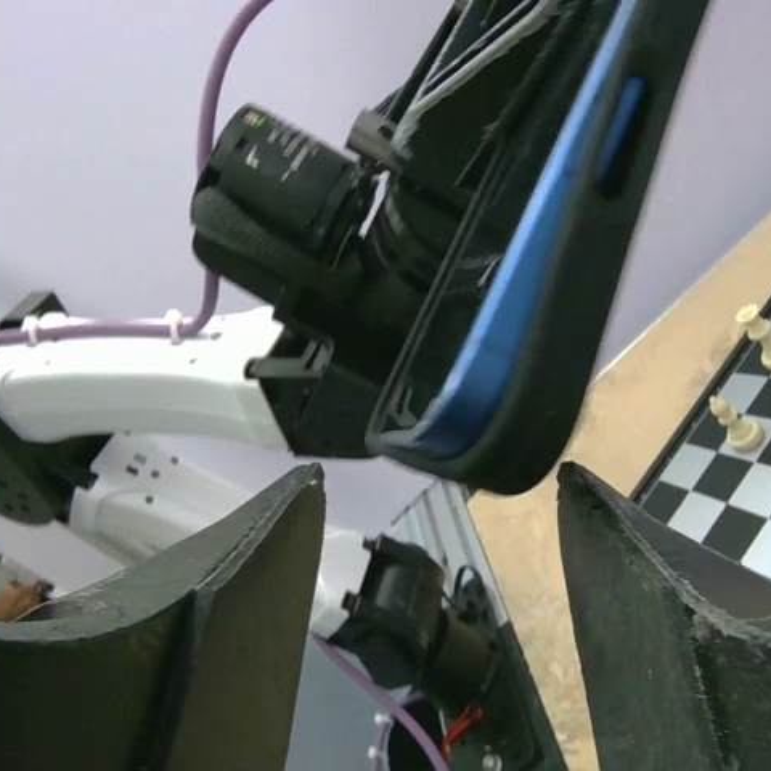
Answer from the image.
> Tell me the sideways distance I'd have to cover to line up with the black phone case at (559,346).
right: 18 mm
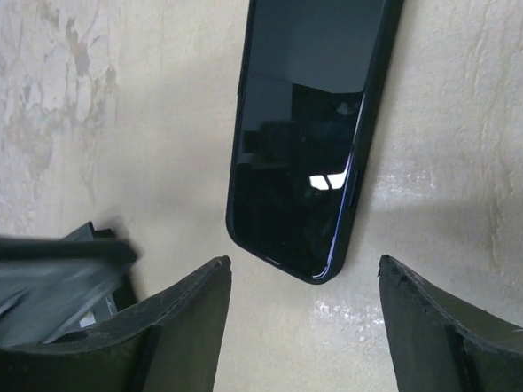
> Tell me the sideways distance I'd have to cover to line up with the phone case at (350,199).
right: 22 mm
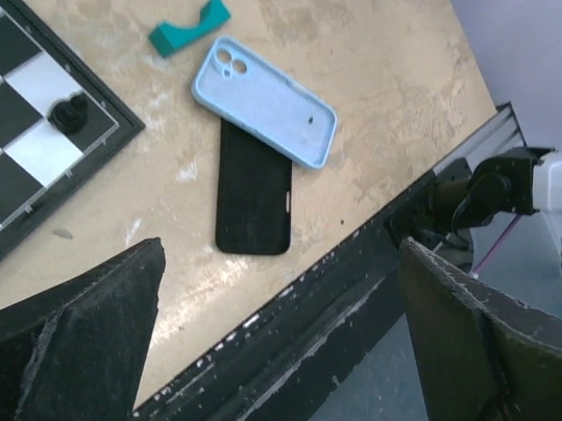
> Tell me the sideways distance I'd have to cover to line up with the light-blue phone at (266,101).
left: 30 mm
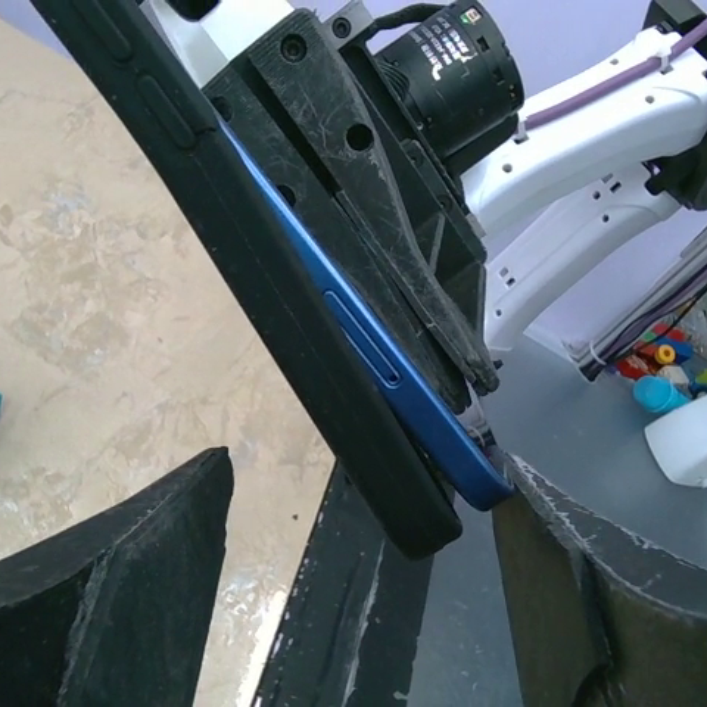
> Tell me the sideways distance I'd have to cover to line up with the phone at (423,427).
right: 13 mm
